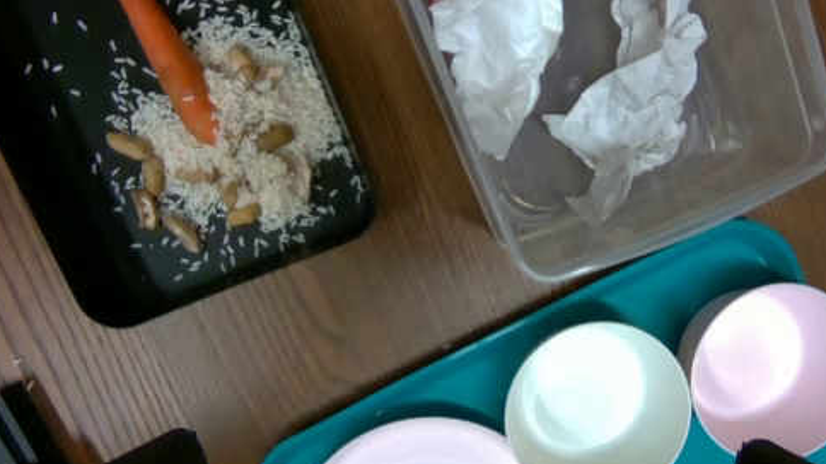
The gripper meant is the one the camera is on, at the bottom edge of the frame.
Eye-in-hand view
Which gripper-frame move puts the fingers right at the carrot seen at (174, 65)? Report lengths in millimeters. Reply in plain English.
173 millimeters left, 36 millimeters up and 268 millimeters forward to get there.
